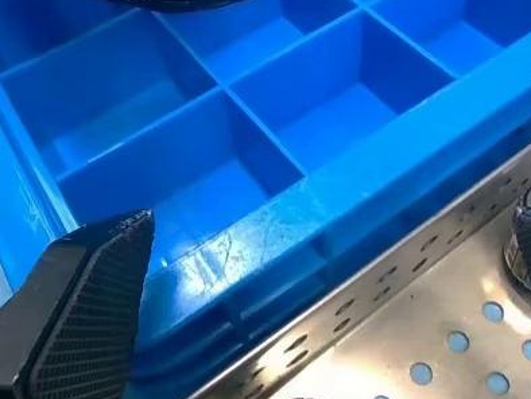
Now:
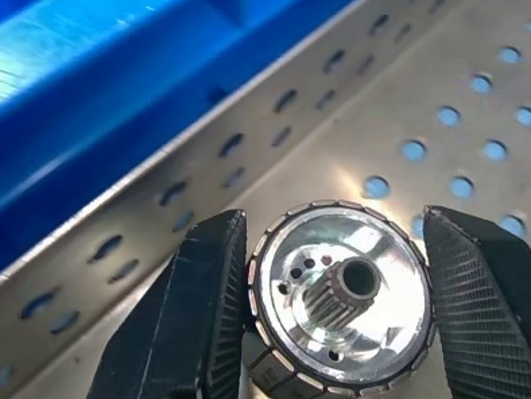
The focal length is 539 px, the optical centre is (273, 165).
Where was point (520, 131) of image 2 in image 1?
out of view
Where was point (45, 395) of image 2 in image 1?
[390, 314]
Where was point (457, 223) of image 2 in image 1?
on the gripper
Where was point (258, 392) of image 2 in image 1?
out of view
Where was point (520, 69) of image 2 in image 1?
out of view
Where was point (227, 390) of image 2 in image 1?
on the gripper
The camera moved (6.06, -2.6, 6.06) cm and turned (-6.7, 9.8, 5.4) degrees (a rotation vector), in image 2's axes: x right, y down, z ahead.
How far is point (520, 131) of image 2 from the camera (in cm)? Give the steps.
Match in image 1: out of view, so can't triangulate
Depth ≈ 15.5 cm
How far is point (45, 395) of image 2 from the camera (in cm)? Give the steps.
Match in image 1: (390, 314)
Lens distortion: small
Corrected for the turn = (390, 314) rotated by (6.7, -9.8, -5.4) degrees = (304, 239)
Parallax in x = 304 − 45 = 259 px
Pixels from centre = 304 − 273 = 31 px
Depth = (focal length × move right − pixels from centre × move ahead) ÷ parallax = (539 × 6.06 − 31 × 6.06) ÷ 259 = (3266.34 − 187.86) ÷ 259 = 3078.48 ÷ 259 = 11.9 cm
